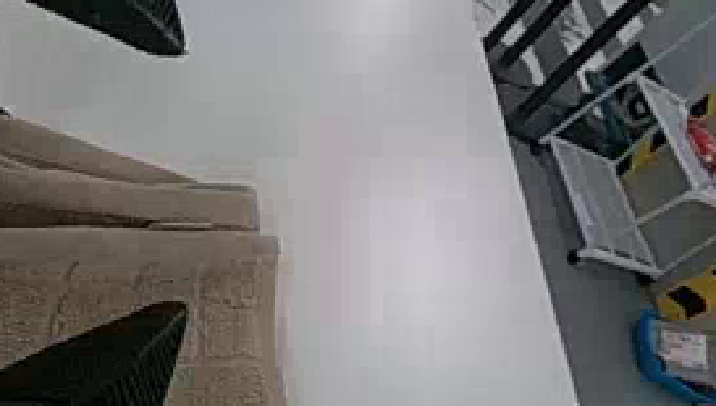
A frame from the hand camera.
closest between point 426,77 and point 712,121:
point 426,77
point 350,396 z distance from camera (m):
0.33
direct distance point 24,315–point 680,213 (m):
2.26
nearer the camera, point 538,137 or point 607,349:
point 607,349
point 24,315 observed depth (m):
0.25
